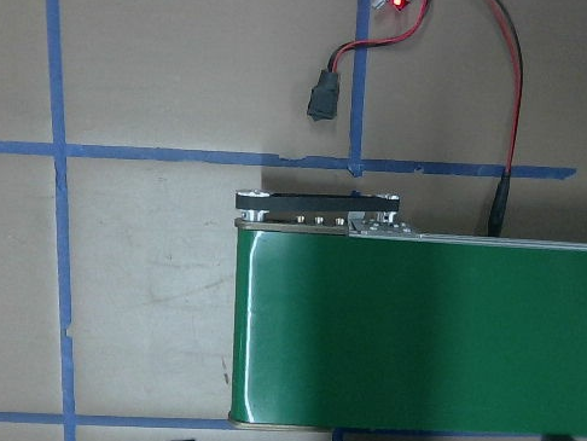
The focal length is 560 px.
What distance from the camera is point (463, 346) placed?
409 mm

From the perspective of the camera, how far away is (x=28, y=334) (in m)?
0.490

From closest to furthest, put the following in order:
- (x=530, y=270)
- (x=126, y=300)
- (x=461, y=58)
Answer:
(x=530, y=270) < (x=461, y=58) < (x=126, y=300)

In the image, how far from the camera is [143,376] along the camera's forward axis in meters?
0.495

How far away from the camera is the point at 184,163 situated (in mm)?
466

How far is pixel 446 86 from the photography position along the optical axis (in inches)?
17.79

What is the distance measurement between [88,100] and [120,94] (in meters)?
0.026

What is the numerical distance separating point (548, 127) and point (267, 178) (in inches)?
9.27

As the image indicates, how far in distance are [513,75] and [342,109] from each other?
0.462ft

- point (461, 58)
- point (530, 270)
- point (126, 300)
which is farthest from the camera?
point (126, 300)

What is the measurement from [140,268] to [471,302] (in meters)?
0.272

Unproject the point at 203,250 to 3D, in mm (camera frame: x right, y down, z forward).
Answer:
(-76, 26, 476)

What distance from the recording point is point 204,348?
0.490m

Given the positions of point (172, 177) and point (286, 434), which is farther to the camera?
point (286, 434)

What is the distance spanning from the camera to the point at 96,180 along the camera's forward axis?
469mm

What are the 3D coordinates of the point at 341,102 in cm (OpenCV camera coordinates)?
(3.9, -9.5, 45.5)

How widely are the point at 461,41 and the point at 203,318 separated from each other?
31.2cm

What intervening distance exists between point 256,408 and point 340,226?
0.497 ft

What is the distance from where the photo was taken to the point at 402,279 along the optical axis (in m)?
0.402

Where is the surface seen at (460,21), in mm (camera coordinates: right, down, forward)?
(132, -157, 444)

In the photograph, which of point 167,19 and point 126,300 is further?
point 126,300

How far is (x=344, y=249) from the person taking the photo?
39.9 centimetres

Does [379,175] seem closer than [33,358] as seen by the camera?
Yes
